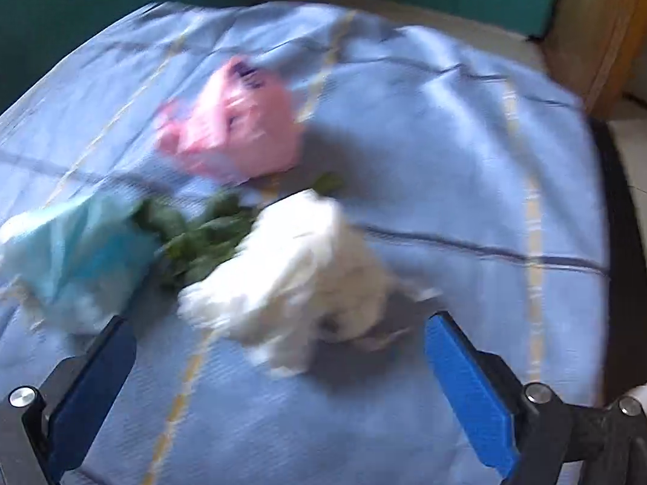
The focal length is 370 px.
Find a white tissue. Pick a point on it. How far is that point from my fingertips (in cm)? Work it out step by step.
Where the fingertips would meet: pixel (286, 317), depth ≈ 12.9 cm
White tissue: pixel (303, 280), depth ≈ 13.4 cm
Ahead = object depth − fingertip depth = 13.4 − 12.9 = 0.5 cm
Right of the fingertips ≈ 0.6 cm
Down from the fingertips ≈ -1.3 cm
Total distance = √(ahead² + right² + down²) = √(0.5² + 0.6² + (-1.3)²) = 1.5 cm
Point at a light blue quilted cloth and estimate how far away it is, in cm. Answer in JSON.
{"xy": [226, 484], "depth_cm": 12.2}
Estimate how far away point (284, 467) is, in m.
0.126
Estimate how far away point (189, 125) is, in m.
0.186
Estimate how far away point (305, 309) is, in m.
0.136
